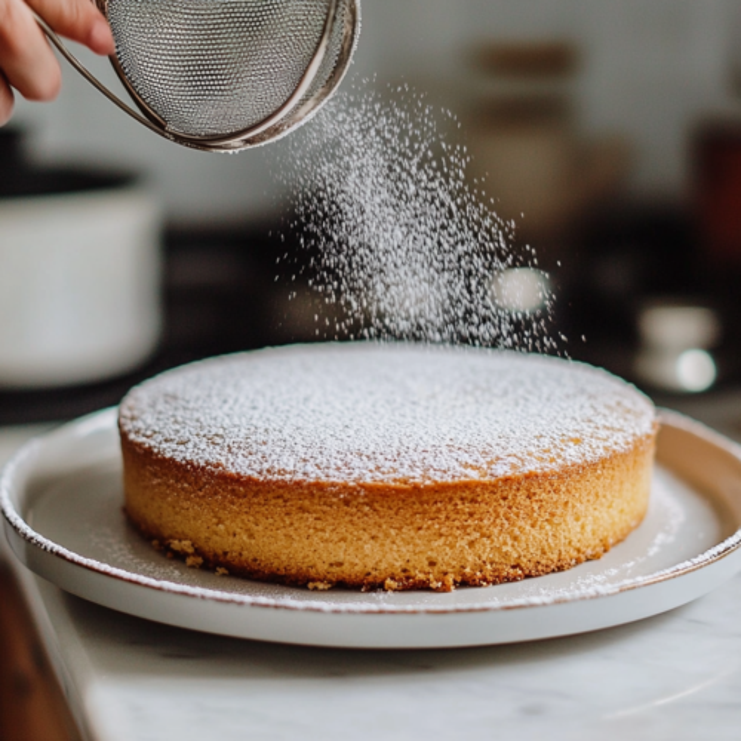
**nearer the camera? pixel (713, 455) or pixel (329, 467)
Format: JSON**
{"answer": "pixel (329, 467)"}

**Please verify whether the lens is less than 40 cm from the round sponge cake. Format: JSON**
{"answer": false}

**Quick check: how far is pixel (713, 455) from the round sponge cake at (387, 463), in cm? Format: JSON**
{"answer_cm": 17.6}

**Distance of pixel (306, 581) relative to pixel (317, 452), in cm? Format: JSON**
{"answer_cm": 4.8}

